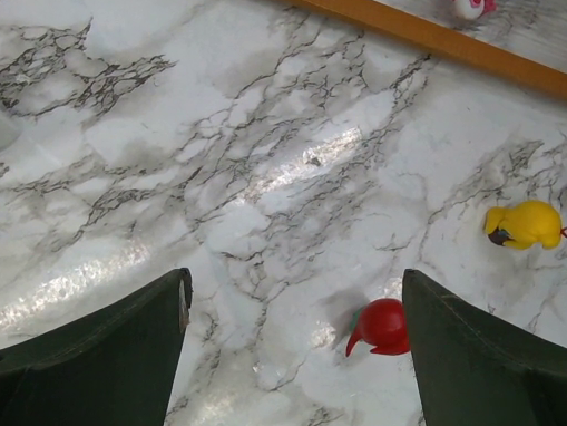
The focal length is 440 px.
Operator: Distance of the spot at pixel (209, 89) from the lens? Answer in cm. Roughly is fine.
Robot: 31 cm
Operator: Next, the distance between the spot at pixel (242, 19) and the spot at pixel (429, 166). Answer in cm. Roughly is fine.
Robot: 18 cm
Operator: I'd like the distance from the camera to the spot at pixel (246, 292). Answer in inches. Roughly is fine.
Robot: 12 in
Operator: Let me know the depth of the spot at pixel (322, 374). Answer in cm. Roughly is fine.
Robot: 30 cm
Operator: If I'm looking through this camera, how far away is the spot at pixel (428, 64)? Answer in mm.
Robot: 349 mm
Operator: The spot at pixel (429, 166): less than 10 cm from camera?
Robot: no
